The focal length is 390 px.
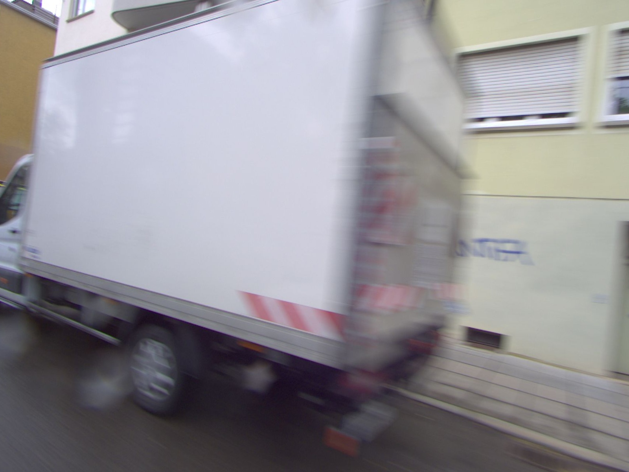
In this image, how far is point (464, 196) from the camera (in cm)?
345

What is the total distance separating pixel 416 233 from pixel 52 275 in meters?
3.72

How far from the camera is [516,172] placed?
643 cm

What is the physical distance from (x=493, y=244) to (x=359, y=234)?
17.2 feet

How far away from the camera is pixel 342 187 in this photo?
2.26 meters

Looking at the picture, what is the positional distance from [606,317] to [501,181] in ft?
8.45

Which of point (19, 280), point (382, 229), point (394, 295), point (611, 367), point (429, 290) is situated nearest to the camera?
point (382, 229)

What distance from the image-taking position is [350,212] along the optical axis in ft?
7.19

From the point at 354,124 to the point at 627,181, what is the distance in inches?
219

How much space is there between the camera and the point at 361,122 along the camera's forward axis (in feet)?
7.21

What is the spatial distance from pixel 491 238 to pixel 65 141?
6.17 metres

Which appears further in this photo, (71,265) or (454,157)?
(71,265)

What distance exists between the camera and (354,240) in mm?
2162

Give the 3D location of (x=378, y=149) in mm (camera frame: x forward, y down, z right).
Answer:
(2190, -469, 368)

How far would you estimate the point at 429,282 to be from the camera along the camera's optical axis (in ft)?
9.48

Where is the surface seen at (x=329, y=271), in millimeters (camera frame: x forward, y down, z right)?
(2248, 200, 92)

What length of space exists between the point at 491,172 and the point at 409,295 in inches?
196

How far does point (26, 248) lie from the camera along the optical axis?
176 inches

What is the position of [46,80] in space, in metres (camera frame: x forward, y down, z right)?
(4.50, -1.64, -2.93)

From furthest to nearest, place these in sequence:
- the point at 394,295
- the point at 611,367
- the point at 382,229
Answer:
the point at 611,367 → the point at 394,295 → the point at 382,229

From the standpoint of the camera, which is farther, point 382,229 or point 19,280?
point 19,280

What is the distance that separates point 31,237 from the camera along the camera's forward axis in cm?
442

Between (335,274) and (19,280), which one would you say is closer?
(335,274)
